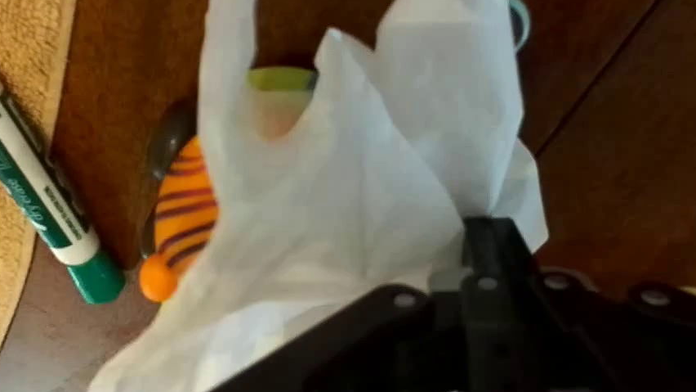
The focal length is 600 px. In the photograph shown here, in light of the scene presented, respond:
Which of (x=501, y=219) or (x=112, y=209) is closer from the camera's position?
(x=501, y=219)

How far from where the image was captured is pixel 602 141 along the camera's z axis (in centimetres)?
18.6

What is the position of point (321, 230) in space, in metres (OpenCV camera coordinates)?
(-0.007, 0.010, 0.174)

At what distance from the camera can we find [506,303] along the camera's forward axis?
119mm

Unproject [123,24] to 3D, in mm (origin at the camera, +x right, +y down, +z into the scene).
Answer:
(-70, -54, 192)

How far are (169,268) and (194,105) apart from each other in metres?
0.054

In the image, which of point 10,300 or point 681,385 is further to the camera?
point 10,300

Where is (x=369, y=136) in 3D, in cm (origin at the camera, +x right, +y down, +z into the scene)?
(0.6, -1.6, 16.4)

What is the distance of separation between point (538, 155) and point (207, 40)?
0.112 metres

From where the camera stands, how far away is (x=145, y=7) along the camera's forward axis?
187 mm

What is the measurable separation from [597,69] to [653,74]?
0.016 meters

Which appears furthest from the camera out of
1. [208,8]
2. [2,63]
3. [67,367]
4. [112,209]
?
[67,367]

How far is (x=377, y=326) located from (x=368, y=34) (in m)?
0.098

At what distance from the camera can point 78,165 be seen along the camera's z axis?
0.775 feet

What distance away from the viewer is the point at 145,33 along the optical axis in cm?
19.3

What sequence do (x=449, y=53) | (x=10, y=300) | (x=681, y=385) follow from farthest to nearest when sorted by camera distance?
(x=10, y=300)
(x=449, y=53)
(x=681, y=385)

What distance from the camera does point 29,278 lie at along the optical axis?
0.291 m

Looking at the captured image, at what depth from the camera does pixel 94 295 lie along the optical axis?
0.899 feet

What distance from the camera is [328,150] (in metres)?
0.169

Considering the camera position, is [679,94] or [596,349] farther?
[679,94]

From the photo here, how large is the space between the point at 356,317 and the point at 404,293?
0.49 inches

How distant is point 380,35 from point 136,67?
88 mm

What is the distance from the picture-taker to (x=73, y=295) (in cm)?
29.5
